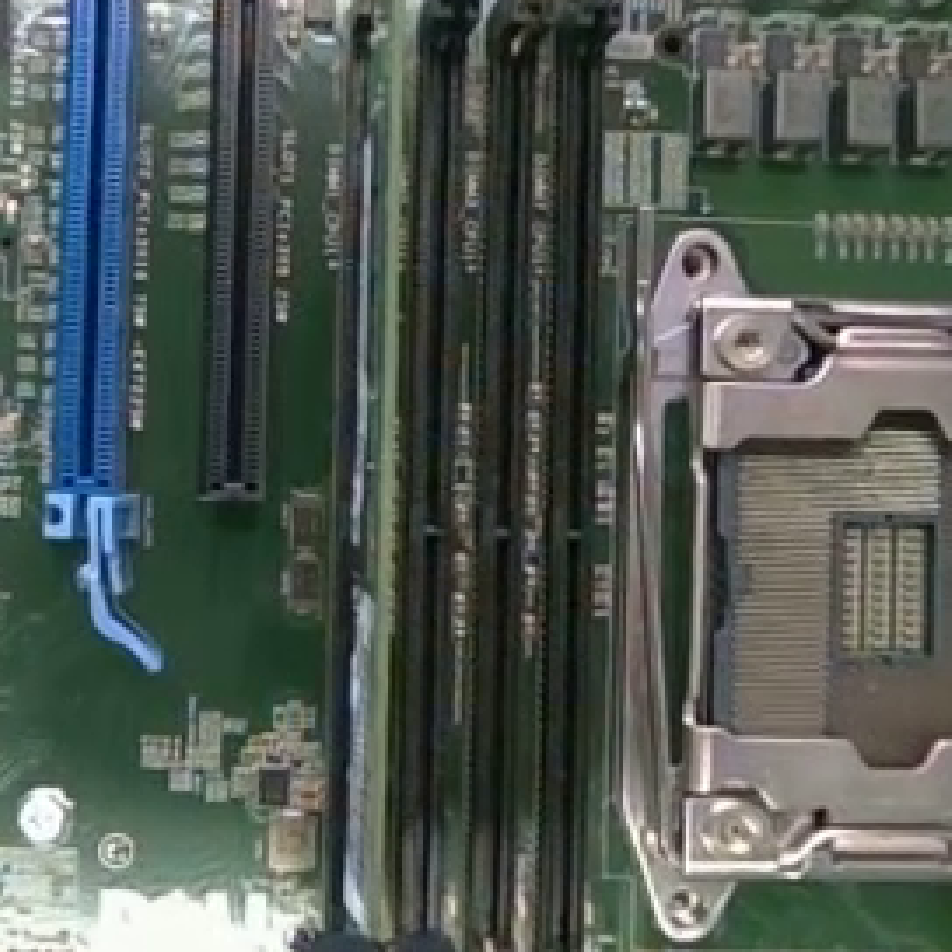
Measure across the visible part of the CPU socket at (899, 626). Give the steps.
Real span ≈ 8.4 cm
Opposite edges: (897, 878), (902, 304)
Span in pixels = √((902 - 897)² + (878 - 304)²) = 574 px
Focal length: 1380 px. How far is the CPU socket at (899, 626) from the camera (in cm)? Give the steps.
Distance = focal length × real span / span in pixels = 1380 × 8.4 / 574 = 20.2 cm
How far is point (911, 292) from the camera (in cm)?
20.7
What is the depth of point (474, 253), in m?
0.204
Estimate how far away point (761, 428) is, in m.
0.198
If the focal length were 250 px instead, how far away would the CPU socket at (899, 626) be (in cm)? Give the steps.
Distance = focal length × real span / span in pixels = 250 × 8.4 / 574 = 3.7 cm
